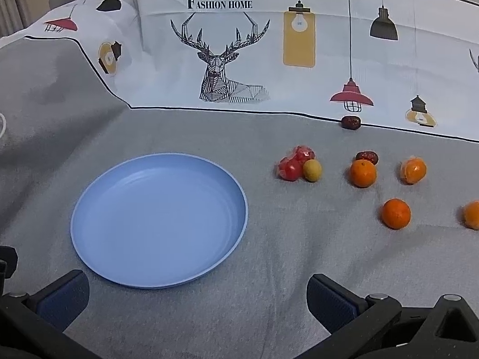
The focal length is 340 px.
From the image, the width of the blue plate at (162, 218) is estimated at 7.7 inches.
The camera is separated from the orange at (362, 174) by 15.4 inches.
